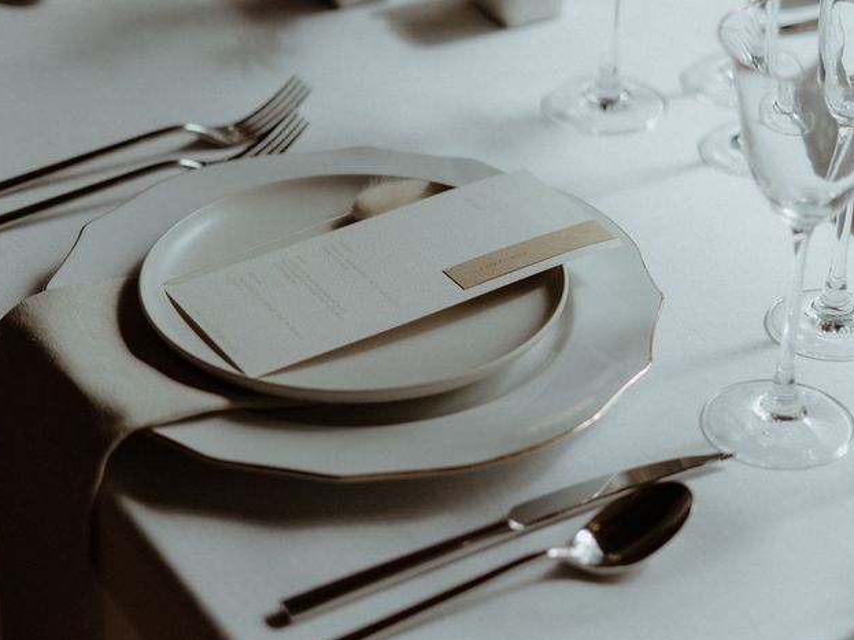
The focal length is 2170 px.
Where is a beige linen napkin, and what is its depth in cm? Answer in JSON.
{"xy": [47, 543], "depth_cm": 103.7}
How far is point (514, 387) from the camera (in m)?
1.017
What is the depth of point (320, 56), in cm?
137.9
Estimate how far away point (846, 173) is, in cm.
94.0
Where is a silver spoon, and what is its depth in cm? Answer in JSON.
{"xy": [583, 551], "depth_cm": 94.9}
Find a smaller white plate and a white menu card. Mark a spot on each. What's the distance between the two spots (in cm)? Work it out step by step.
Smaller white plate: at (357, 363), depth ~ 101.8 cm
White menu card: at (383, 272), depth ~ 106.2 cm
Difference across the image ~ 4.9 cm
Depth difference = 106.2 - 101.8 = 4.4 cm
Distance = sqrt(difference across the image**2 + depth difference**2) = sqrt(4.9**2 + 4.4**2) = 6.6 cm
